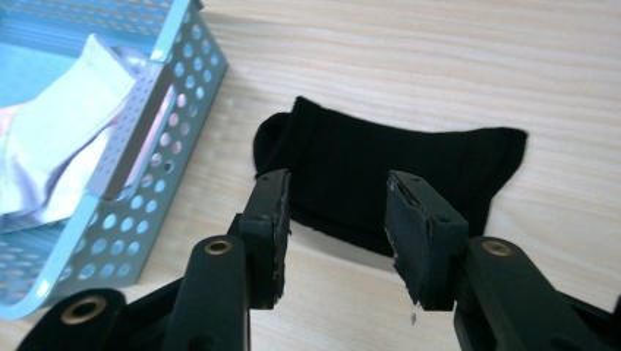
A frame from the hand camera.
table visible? yes
